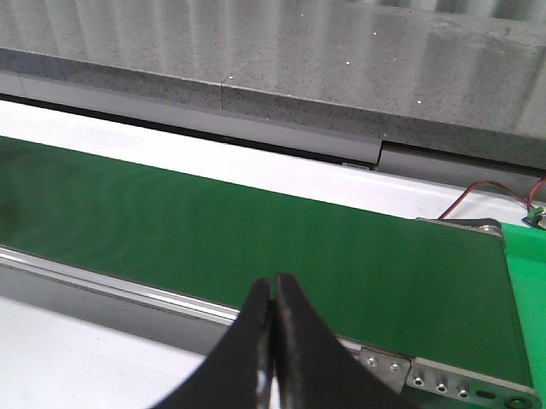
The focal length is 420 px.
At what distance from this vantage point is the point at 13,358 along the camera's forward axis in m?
0.34

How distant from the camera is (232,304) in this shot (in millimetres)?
313

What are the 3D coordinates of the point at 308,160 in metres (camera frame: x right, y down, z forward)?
(0.056, -0.050, 0.611)

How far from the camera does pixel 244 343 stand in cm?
7.9

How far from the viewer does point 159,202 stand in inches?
16.01

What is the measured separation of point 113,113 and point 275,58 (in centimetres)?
27.1

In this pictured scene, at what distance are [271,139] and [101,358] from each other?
37.4 centimetres

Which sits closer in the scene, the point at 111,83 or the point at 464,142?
the point at 464,142

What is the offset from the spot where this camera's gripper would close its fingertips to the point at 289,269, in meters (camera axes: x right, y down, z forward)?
(0.013, 0.030, 0.227)

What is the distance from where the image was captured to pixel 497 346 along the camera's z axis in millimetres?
293

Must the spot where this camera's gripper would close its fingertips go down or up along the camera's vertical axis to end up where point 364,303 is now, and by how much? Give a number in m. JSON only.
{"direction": "down", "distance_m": 0.051}

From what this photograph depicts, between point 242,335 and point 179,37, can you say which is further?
point 179,37

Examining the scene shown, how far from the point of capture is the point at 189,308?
0.32 metres

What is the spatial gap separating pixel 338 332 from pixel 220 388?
249 mm

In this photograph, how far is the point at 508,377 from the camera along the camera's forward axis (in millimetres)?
275

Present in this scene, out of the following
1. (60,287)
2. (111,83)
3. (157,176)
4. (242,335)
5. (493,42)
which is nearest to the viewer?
(242,335)

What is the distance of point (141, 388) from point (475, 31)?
90.0cm

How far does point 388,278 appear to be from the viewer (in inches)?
13.44

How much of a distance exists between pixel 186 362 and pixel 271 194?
17.2 cm

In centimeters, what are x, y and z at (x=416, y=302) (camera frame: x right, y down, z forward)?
(11.2, 8.2, 32.3)

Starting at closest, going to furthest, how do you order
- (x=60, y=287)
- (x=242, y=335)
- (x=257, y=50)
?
(x=242, y=335)
(x=60, y=287)
(x=257, y=50)

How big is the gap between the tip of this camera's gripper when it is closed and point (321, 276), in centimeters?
22.8

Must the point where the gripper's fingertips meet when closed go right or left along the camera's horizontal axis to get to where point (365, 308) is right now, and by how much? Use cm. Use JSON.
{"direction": "right", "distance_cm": 6.8}

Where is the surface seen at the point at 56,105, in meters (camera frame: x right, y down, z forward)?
(-0.347, -0.146, 0.689)

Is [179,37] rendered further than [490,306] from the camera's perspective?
Yes

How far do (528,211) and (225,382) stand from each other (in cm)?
56.7

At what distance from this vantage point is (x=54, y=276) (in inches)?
13.75
